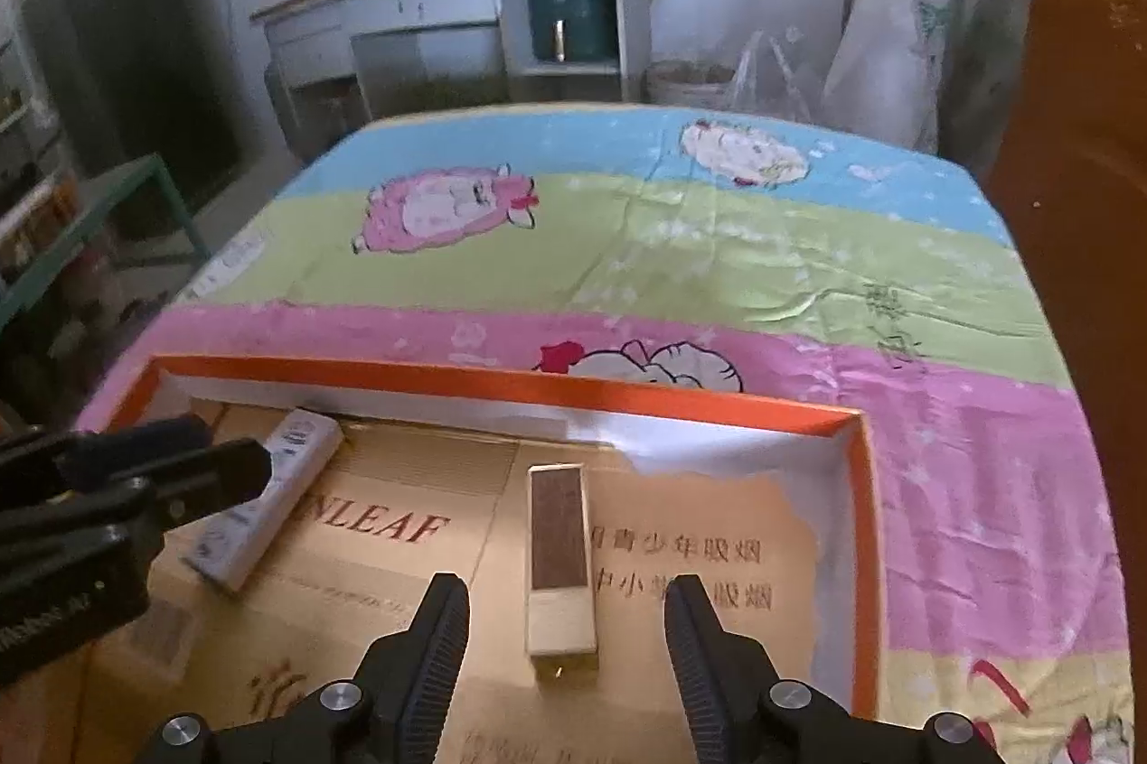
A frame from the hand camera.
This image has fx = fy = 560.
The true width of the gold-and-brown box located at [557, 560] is 2 centimeters.
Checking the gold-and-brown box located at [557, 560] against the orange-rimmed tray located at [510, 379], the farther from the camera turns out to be the orange-rimmed tray.
